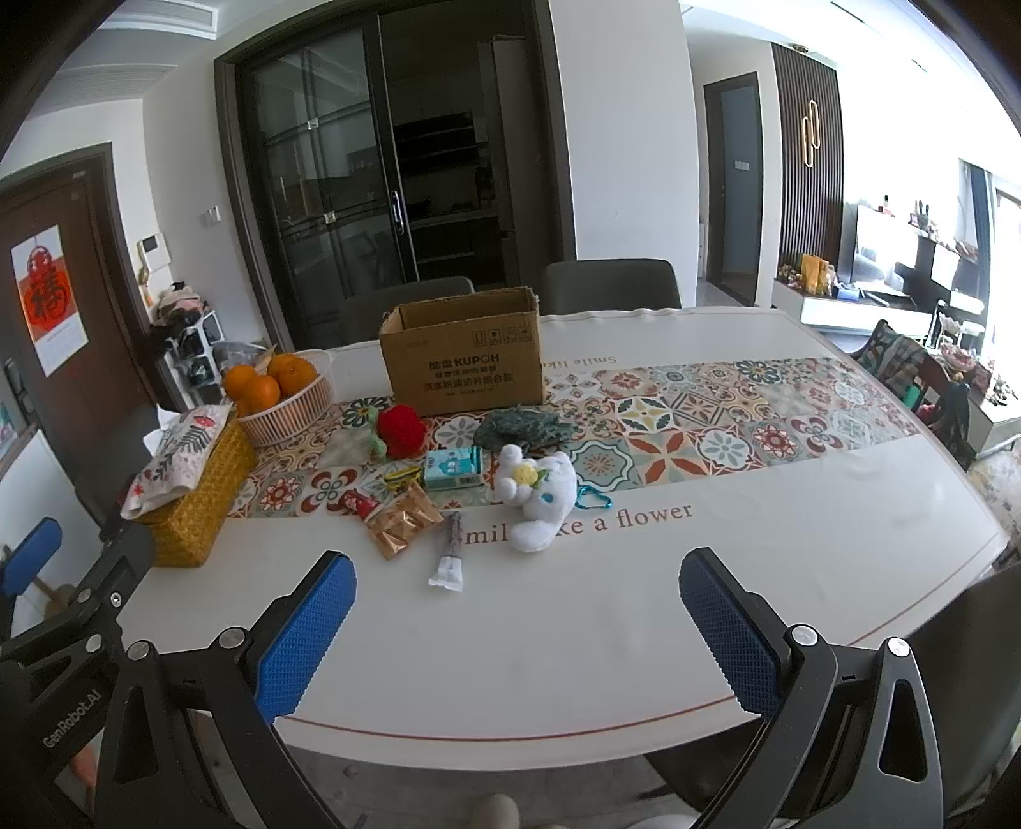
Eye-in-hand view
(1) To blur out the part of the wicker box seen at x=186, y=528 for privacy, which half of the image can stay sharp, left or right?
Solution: right
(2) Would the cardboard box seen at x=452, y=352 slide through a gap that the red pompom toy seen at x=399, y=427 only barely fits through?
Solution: no
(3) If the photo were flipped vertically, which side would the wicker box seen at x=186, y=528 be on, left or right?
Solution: left
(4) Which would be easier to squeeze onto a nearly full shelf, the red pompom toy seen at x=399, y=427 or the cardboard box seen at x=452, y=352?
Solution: the red pompom toy
